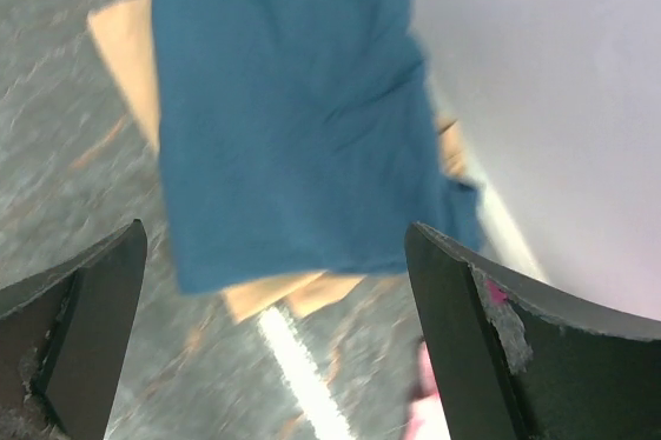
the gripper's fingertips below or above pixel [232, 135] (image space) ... Below
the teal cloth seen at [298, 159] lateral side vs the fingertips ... Right
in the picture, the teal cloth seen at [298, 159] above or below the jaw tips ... Above
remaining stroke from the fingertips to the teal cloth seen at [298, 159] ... 156 millimetres
